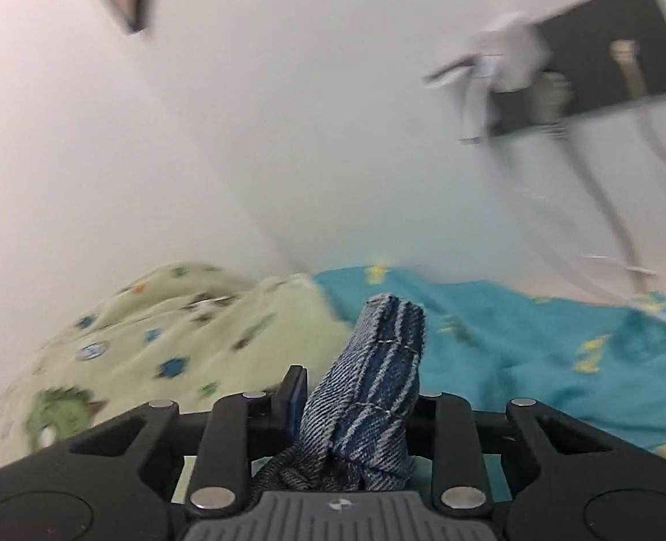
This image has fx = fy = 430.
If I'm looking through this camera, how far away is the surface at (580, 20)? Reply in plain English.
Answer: 20.9 cm or so.
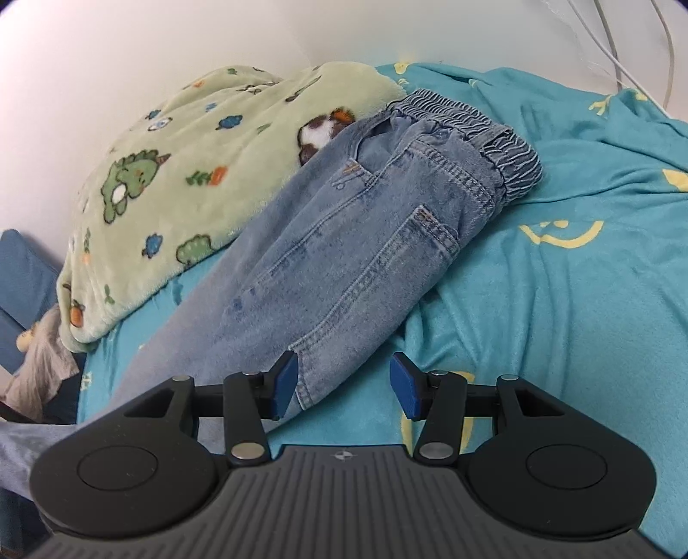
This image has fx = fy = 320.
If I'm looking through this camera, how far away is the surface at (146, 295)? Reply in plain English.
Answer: 47.6 cm or so.
